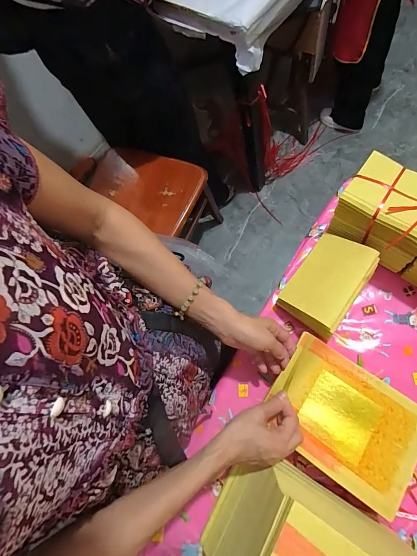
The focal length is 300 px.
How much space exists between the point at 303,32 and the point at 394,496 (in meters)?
1.354

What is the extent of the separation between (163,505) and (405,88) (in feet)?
6.571

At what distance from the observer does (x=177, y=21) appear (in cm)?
80.7

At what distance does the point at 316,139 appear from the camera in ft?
4.814

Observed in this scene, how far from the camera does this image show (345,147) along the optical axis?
1.408 metres

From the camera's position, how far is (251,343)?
1.453 ft

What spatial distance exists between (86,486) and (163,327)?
0.603ft

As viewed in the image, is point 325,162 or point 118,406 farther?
point 325,162

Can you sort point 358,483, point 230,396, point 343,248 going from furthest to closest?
point 230,396 > point 343,248 > point 358,483

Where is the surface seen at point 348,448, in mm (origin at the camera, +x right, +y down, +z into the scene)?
(216, 253, 458)

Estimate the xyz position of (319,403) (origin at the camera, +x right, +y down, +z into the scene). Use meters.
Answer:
(0.180, 0.194, 0.483)

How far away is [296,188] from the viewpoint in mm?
1430

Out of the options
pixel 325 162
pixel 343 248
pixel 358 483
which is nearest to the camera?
pixel 358 483

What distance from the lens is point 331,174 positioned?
4.692 ft

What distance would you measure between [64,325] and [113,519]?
258mm

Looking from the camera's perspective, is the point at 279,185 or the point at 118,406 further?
the point at 279,185

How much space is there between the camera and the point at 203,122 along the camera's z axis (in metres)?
1.439

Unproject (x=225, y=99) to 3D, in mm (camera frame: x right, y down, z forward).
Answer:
(89, -839, 1345)

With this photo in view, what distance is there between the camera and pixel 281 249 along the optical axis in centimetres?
143.1

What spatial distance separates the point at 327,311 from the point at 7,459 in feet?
1.423

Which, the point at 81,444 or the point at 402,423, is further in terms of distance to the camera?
the point at 402,423

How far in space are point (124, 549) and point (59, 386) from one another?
0.732 feet

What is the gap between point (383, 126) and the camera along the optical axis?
1390 mm
